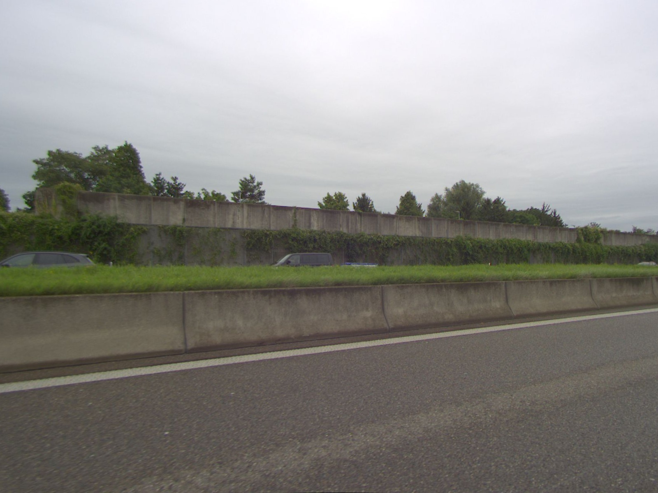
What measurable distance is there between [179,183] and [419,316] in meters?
49.8

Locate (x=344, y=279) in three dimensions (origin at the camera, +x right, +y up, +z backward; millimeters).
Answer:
(285, -577, -7380)

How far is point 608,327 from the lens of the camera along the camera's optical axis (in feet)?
25.5

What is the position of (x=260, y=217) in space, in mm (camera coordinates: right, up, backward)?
(-6194, 2521, -37189)

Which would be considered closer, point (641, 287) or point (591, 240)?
point (641, 287)

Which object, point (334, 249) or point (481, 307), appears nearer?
point (481, 307)

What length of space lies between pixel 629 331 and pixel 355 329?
5174mm

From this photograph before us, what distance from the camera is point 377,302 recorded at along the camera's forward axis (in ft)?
24.4

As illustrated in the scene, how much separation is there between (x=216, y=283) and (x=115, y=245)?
92.7 feet

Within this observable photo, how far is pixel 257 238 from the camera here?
36.3 metres

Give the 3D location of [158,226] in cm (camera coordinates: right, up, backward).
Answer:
(-1354, 153, -3249)

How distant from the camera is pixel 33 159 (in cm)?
4289

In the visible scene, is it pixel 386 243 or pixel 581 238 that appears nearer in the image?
pixel 386 243

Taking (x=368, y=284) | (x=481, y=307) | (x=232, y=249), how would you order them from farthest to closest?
(x=232, y=249)
(x=481, y=307)
(x=368, y=284)

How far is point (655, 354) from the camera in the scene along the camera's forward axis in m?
5.85

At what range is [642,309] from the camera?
10408 mm

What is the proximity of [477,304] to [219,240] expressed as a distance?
29313 millimetres

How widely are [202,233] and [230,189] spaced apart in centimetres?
2007

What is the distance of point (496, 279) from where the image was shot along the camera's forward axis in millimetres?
9139

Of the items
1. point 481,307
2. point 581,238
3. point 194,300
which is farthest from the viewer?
point 581,238

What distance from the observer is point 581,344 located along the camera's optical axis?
20.9 feet

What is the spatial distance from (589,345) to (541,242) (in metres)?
56.6

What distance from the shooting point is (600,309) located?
10.0m
